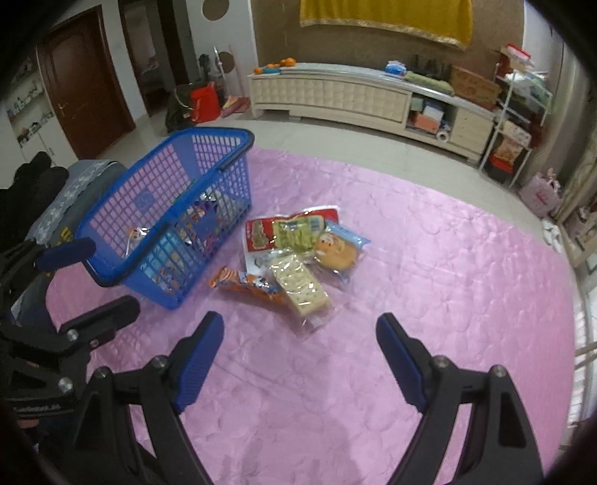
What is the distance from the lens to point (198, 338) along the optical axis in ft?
0.287

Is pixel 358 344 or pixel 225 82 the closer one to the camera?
pixel 358 344

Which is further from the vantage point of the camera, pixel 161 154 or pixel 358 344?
pixel 161 154

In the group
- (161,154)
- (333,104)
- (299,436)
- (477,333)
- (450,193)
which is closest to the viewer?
(299,436)

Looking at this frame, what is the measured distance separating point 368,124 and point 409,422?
1525 millimetres

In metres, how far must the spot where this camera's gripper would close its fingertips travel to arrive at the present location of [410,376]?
0.072

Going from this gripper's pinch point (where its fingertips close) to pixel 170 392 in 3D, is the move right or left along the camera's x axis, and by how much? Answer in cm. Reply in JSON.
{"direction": "left", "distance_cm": 4.5}

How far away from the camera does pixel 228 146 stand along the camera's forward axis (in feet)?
0.960

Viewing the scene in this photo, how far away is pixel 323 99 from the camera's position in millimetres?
1230

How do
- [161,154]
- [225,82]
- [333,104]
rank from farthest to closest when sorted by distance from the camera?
[225,82] → [333,104] → [161,154]

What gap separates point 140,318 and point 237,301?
14.9 cm

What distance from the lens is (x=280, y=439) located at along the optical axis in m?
0.175

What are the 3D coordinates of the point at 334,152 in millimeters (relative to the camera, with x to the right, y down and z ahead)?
(192, -559, 1166)

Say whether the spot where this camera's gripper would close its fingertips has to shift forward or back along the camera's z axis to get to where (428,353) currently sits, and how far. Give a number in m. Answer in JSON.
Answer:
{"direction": "back", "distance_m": 0.054}

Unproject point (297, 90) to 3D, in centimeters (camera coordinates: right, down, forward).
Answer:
(-1.4, -108.0, 122.6)

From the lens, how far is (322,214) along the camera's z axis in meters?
0.304

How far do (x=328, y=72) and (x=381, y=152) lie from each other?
1.973 ft

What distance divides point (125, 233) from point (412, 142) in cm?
154.4

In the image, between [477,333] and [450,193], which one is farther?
[450,193]

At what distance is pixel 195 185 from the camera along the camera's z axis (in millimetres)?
207

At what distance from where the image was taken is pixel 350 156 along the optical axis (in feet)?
3.737

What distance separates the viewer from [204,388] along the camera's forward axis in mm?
206

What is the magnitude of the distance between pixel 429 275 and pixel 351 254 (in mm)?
113

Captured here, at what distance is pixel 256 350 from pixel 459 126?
60.93 inches

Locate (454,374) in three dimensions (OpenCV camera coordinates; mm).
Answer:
(57, 44, 61)

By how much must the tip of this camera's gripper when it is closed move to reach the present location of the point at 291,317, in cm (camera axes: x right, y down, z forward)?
(-1.0, 3.5, 12.3)

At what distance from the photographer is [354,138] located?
1.244 meters
